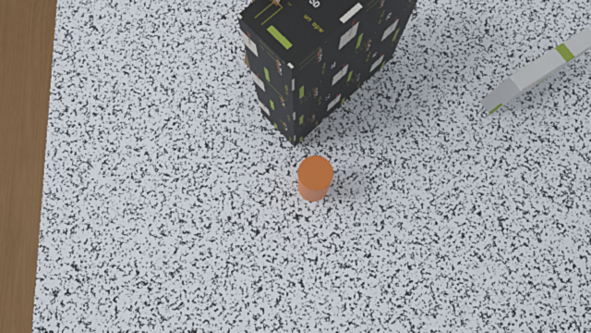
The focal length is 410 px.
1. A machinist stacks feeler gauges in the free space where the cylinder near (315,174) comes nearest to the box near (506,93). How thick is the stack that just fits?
around 16.8 cm
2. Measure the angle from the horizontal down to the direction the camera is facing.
around 77 degrees
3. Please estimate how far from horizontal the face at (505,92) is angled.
around 90 degrees
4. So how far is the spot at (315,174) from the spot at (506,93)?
around 18.5 cm
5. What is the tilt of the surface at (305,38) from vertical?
around 90 degrees
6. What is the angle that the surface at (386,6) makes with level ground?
around 90 degrees
